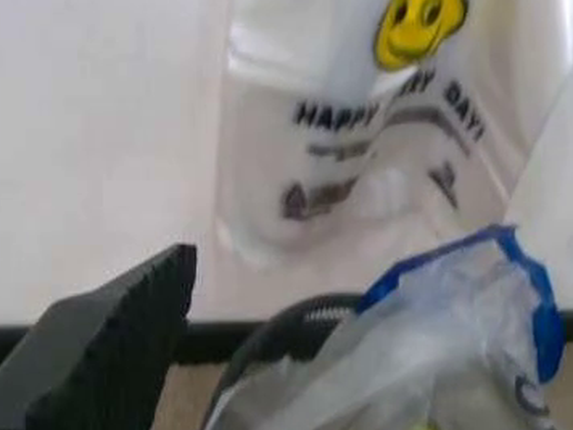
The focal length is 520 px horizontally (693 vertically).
> How far does the spot at pixel (70,152) lie from the point of view of this shot? No need to be exact.
I'd estimate 462 mm.
> So how far away from us is the spot at pixel (404,44) in this picture? No need to be exact.
Around 431 mm.
> How much larger is the depth of the spot at pixel (543,243) than that of the spot at pixel (197,37)? No need to be exact.
Depth difference is 202 mm.
> What's the as-the-crow-flies distance from the spot at pixel (543,243) to the spot at pixel (350,235)? No need to be exact.
My estimate is 266 mm.
